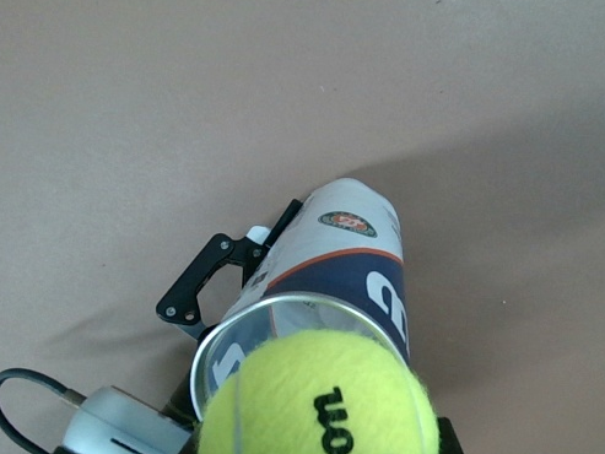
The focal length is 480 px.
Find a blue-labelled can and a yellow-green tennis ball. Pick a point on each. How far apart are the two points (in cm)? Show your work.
Blue-labelled can: at (330, 274), depth ≈ 16.9 cm
Yellow-green tennis ball: at (319, 442), depth ≈ 11.2 cm
Difference in the image plane ≈ 3.8 cm
Depth difference = 16.9 - 11.2 = 5.7 cm
Distance = sqrt(difference in the image plane^2 + depth difference^2) = sqrt(3.8^2 + 5.7^2) = 6.9 cm
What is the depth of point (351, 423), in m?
0.115
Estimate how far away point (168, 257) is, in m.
0.369
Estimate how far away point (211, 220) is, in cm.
35.6
